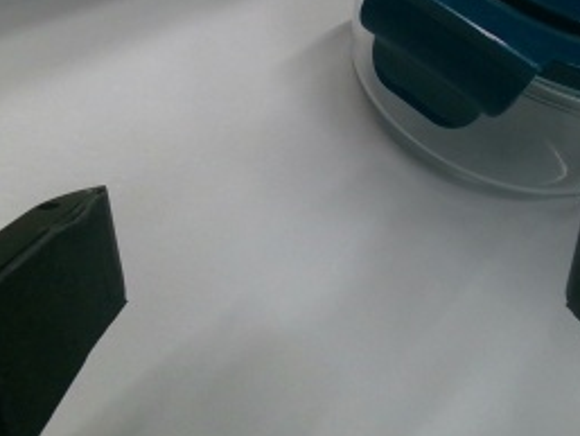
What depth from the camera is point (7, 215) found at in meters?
0.148

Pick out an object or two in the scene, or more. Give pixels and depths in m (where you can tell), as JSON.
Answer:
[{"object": "round glass container", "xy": [520, 136]}, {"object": "white table", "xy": [229, 177], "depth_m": 0.167}]

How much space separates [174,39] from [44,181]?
0.084m

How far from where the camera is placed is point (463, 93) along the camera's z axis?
12.8 cm

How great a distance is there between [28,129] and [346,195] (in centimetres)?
10.9

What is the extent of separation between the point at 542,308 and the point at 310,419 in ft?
0.277

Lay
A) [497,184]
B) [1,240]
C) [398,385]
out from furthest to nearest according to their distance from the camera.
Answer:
[497,184]
[398,385]
[1,240]

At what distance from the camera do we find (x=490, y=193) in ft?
0.588

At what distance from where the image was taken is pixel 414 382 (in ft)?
0.440

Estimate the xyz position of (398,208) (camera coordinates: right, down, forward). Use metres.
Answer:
(0.038, -0.003, 0.169)

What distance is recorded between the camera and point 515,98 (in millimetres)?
118

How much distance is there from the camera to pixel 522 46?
115 mm

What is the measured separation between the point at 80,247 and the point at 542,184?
0.169 meters

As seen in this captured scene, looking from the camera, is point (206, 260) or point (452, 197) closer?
point (206, 260)

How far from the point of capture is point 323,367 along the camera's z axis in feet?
0.438

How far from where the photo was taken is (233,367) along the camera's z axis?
130 millimetres

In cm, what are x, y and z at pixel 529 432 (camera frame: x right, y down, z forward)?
(6.6, 5.9, 13.0)

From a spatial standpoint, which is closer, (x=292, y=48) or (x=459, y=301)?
(x=459, y=301)
